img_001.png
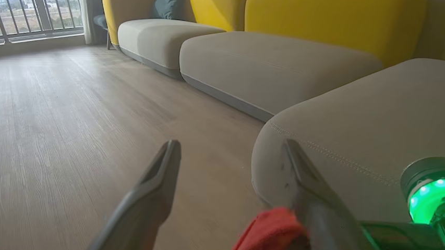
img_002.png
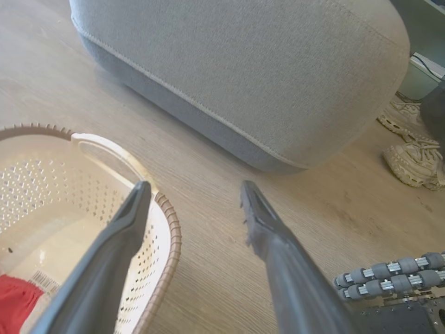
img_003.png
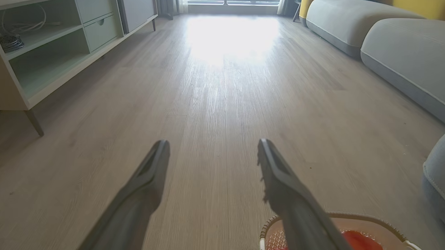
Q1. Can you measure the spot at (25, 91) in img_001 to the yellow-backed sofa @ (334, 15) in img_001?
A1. 6.8 feet.

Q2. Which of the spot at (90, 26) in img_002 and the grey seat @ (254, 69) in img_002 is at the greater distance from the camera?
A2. The spot at (90, 26) in img_002.

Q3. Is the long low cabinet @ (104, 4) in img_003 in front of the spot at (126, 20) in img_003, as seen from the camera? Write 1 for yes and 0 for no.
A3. 1

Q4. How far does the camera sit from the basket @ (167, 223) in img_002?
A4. 0.7 feet.

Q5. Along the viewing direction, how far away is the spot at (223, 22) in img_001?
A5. 6.7 feet.

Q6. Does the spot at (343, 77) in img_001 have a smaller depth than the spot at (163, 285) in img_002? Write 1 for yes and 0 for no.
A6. 0

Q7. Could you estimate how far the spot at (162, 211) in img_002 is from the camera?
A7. 0.8 feet.

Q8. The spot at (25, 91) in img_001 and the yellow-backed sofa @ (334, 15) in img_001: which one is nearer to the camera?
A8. The yellow-backed sofa @ (334, 15) in img_001.

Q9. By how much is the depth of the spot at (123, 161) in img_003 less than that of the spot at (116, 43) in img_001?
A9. 6.0 feet.

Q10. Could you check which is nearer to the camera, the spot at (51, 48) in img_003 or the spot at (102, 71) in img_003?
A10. The spot at (51, 48) in img_003.

